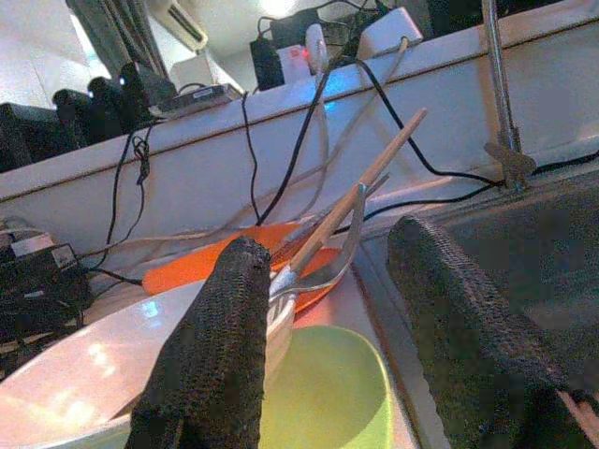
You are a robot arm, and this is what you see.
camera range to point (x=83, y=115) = 62.0 centimeters
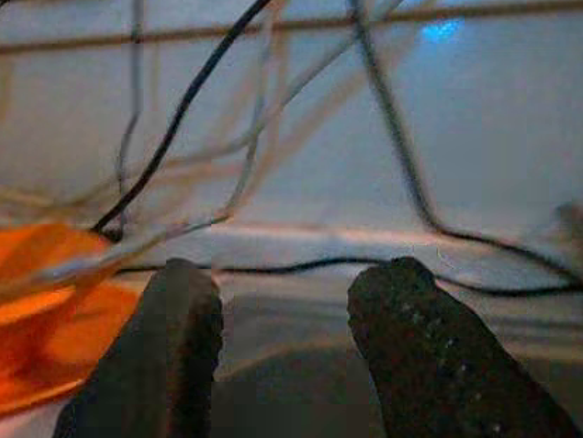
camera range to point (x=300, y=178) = 44.1 centimeters
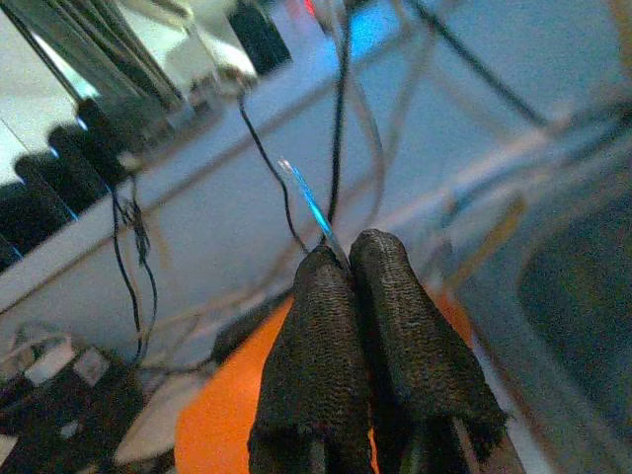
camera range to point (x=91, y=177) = 49.1 centimeters
